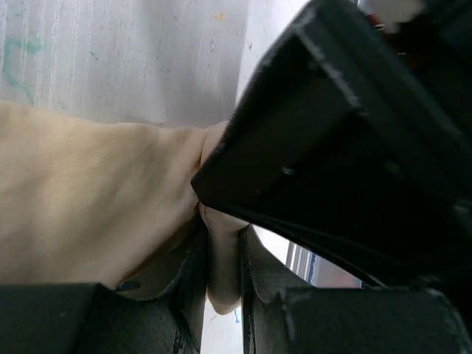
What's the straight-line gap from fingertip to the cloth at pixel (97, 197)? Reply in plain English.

6.5cm from the fingertips.

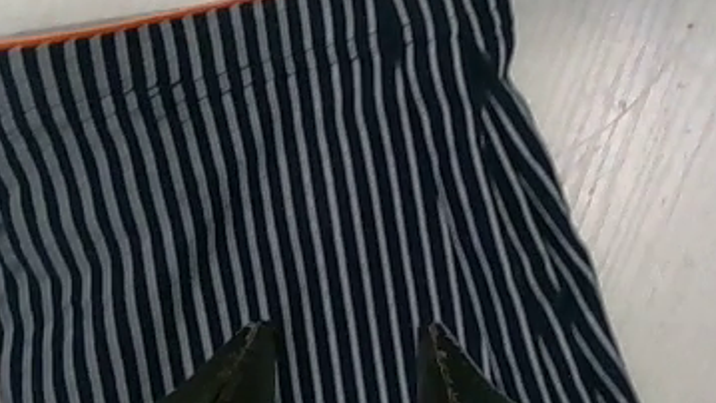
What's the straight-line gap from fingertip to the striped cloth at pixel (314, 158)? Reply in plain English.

9.4cm from the fingertips.

